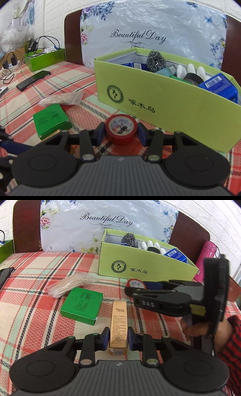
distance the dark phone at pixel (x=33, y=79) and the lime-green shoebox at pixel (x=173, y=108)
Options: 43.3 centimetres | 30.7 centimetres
43.3 centimetres

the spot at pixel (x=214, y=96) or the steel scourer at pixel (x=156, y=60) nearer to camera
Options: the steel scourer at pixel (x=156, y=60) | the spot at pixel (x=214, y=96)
the spot at pixel (x=214, y=96)

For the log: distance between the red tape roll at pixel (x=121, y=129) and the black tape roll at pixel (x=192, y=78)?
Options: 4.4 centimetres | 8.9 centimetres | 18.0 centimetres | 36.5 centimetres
18.0 centimetres

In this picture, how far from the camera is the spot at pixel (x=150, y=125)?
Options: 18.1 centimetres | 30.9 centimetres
18.1 centimetres

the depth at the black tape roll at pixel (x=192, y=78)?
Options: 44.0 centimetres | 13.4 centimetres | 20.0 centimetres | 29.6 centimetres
20.0 centimetres

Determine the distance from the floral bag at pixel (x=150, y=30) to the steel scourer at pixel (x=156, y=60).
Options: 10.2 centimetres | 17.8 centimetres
10.2 centimetres

